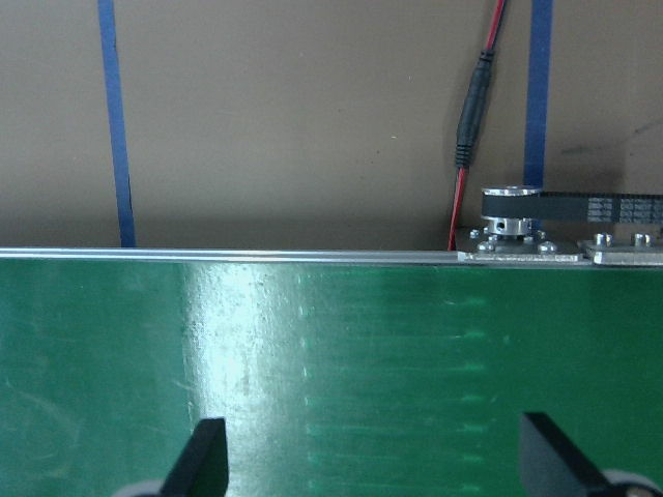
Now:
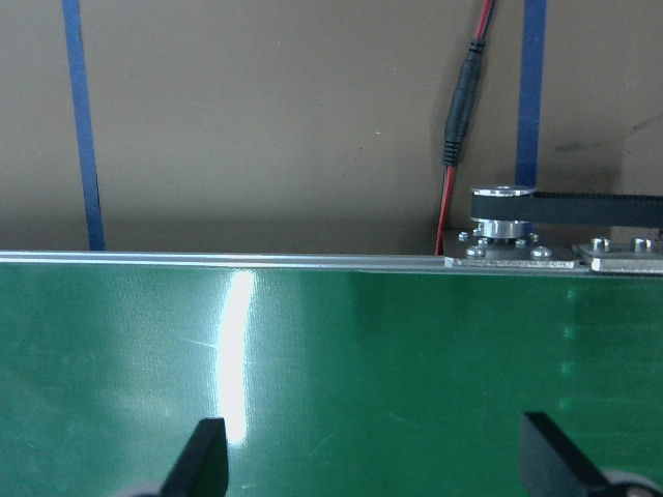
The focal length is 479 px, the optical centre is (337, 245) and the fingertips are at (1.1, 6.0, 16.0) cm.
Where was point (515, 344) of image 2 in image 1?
[522, 335]
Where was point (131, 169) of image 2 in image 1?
[161, 172]
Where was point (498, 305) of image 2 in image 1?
[507, 297]
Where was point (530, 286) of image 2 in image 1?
[537, 279]
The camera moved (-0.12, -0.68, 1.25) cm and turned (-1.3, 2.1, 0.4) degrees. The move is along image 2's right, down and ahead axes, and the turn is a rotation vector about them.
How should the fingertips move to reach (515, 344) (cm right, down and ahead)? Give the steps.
Same point in image 1: (522, 335)
Lens distortion: small
Corrected for the turn = (522, 335) rotated by (1.3, -2.1, -0.4) degrees = (502, 321)
Shift in y = 321 - 344 = -23 px
Pixels from centre = 321 - 245 = 76 px
Depth = (focal length * move down - pixels from centre * move ahead) / shift = (479 * (-0.68) - 76 * 1.25) / (-23) = (-325.72 - 95) / (-23) = -420.72 / (-23) = 18.3 cm
Right of the camera = (x - centre x) * depth / focal length = (515 - 337) * 18.3 / 479 = 6.8 cm
Down from the camera = (y - centre y) * depth / focal length = (344 - 245) * 18.3 / 479 = 3.8 cm
Offset = (right, down, depth) - fingertips = (6.8, 3.8, 18.3) - (1.1, 6.0, 16.0) = (5.7, -2.2, 2.3) cm
Would the fingertips close on that exact spot? no
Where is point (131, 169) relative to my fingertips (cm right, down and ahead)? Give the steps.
Same point in image 1: (161, 172)
Lens distortion: small
Corrected for the turn = (161, 172) rotated by (1.3, -2.1, -0.4) degrees = (140, 161)
Shift in x = 140 - 131 = 9 px, too small to triangulate
Depth: about 27.7 cm
Right of the camera = (x - centre x) * depth / focal length = (131 - 337) * 27.7 / 479 = -11.9 cm
Down from the camera = (y - centre y) * depth / focal length = (169 - 245) * 27.7 / 479 = -4.4 cm
Offset = (right, down, depth) - fingertips = (-11.9, -4.4, 27.7) - (1.1, 6.0, 16.0) = (-13.0, -10.4, 11.7) cm
Would the fingertips close on that exact spot? no
